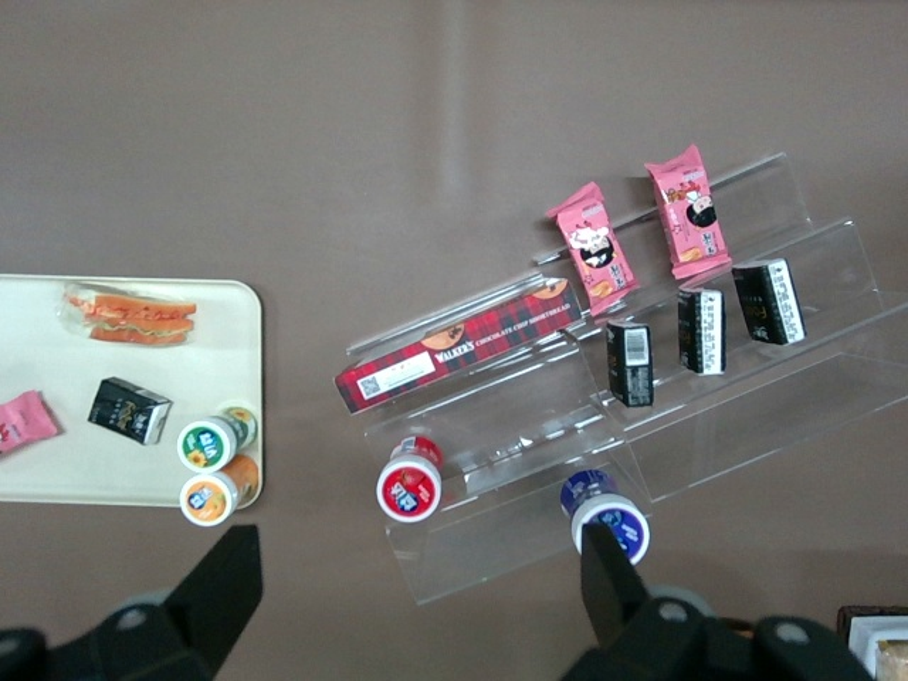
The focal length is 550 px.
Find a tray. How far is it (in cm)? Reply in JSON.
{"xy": [43, 356], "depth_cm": 63.0}
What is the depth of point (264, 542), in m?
0.650
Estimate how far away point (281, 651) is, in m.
0.663
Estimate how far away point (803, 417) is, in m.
0.627
